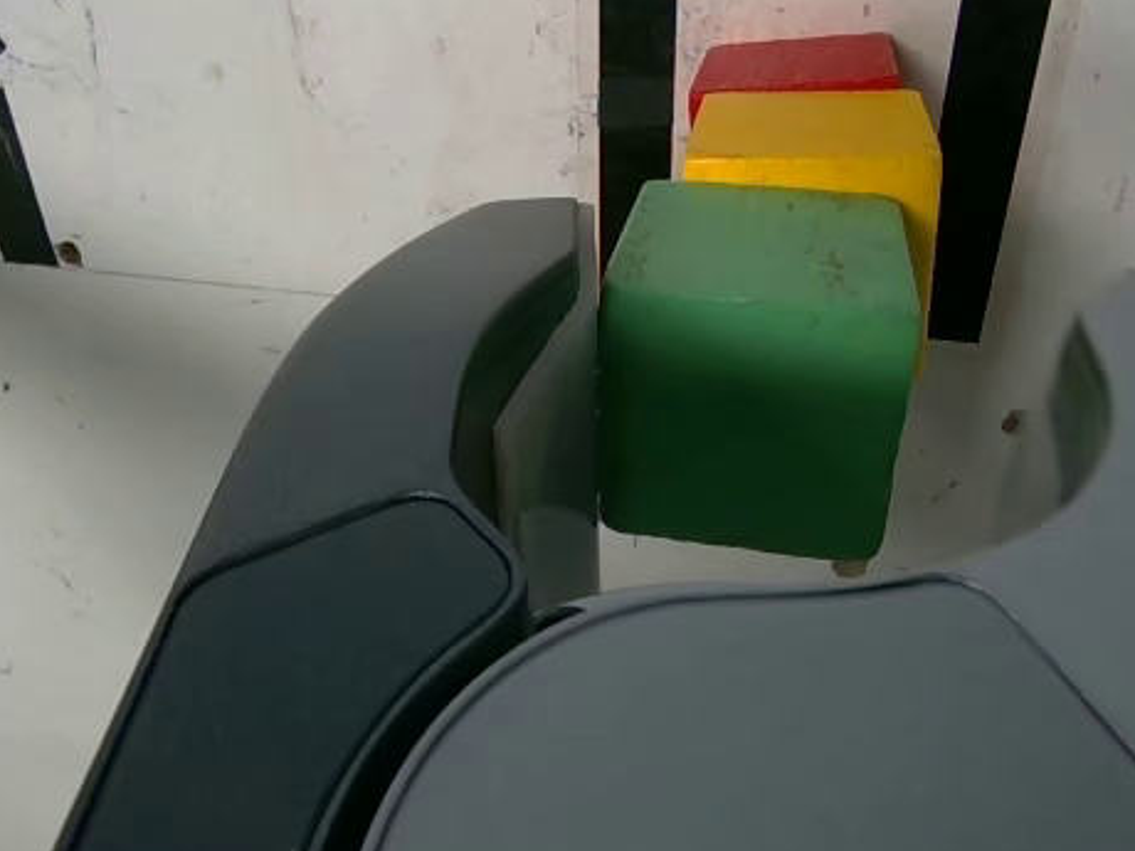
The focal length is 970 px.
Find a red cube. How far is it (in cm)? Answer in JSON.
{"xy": [795, 60], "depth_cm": 19.6}
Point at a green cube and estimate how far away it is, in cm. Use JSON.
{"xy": [756, 371], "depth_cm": 11.6}
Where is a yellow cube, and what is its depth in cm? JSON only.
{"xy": [825, 131], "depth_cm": 15.7}
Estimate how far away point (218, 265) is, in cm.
28.0
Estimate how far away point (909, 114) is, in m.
0.161
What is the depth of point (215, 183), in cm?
26.7
